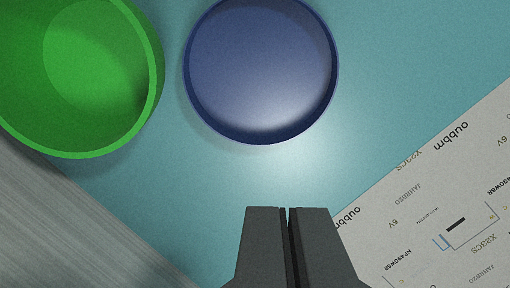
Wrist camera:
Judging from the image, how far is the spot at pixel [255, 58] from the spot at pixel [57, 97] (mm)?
137
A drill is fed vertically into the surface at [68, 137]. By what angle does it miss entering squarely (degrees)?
84
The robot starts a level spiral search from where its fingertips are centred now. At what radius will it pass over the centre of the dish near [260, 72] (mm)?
28
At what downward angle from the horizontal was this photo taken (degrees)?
72
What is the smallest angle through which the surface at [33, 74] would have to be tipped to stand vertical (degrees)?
16
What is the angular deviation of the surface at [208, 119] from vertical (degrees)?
2
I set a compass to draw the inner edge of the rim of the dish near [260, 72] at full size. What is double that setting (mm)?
97
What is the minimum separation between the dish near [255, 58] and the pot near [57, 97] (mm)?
10
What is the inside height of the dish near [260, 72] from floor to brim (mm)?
18
